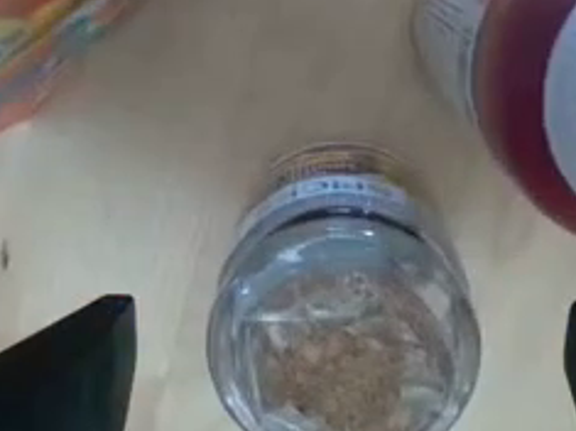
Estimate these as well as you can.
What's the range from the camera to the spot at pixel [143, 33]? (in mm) 152
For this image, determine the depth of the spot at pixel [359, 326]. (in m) 0.108
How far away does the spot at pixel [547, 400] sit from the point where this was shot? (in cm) 17.3
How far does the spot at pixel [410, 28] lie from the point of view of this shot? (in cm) 15.0
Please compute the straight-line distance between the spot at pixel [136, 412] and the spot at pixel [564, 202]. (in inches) 5.0
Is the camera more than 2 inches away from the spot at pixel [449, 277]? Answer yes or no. yes
